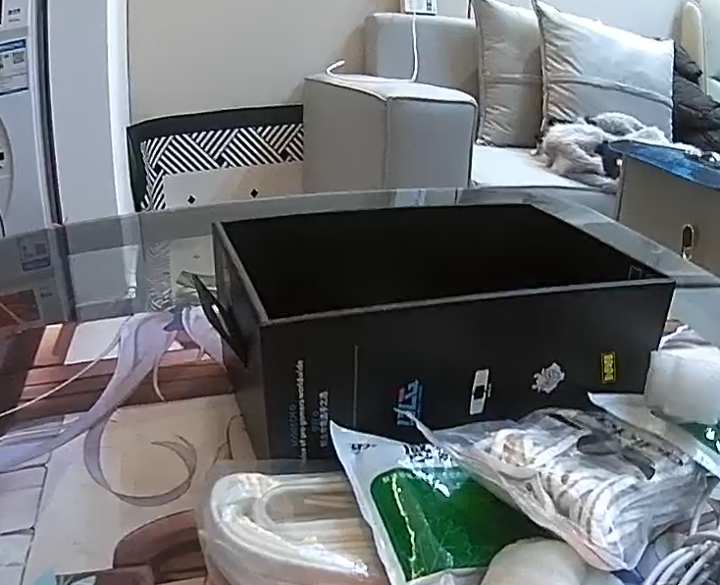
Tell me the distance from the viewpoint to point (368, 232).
307 mm from the camera.
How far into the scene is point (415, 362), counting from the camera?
I'd say 203 mm.
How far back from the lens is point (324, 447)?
About 203 mm.
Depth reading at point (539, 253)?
323 mm from the camera.
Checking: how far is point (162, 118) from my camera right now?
Roughly 1659 mm.
